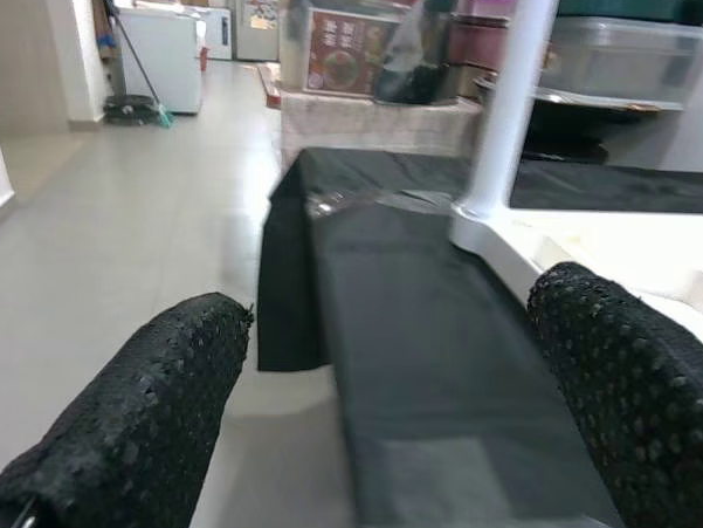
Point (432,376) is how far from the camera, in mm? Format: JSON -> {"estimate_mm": 298}
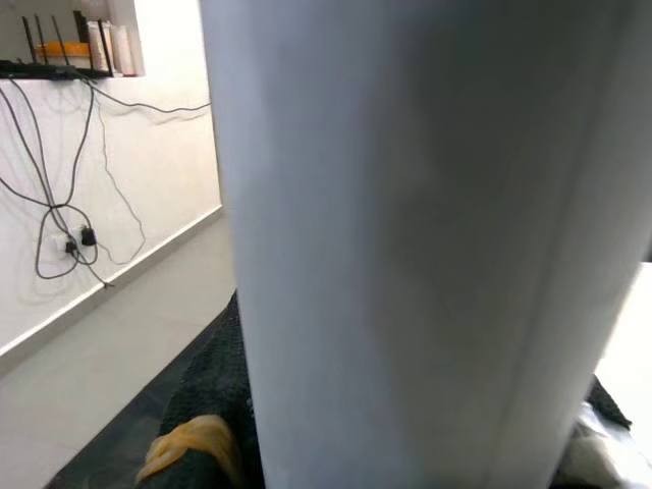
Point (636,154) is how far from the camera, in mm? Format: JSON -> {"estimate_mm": 43}
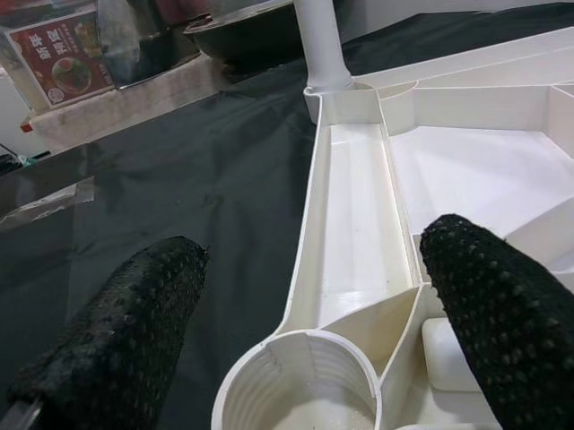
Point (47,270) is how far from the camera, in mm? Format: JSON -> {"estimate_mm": 268}
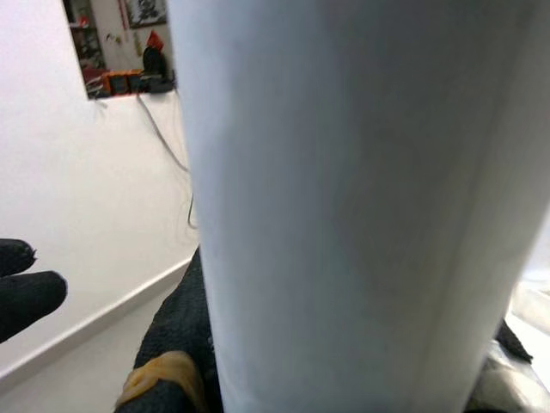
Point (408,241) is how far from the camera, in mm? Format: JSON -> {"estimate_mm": 48}
